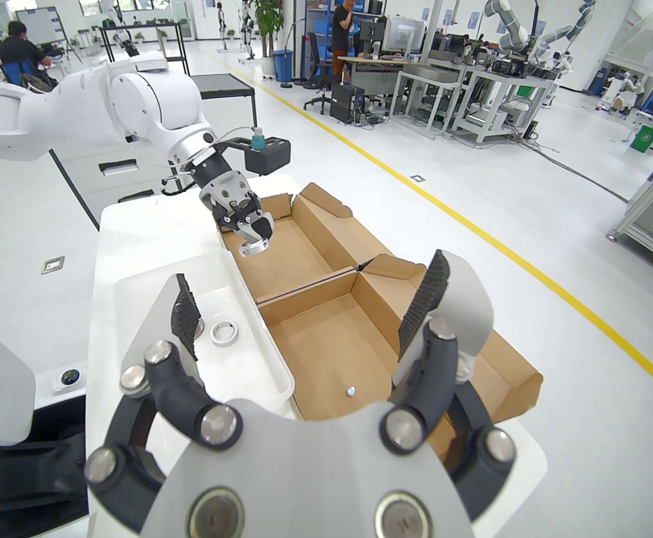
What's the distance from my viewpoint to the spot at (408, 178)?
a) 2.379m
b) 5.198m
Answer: a
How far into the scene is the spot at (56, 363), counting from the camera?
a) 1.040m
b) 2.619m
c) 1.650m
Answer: a
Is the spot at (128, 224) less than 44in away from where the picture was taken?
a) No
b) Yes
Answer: b
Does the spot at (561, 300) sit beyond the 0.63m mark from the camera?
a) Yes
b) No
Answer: a
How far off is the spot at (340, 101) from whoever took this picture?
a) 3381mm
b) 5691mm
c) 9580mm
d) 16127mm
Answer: a
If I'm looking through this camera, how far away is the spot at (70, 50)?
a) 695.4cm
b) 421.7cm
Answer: b
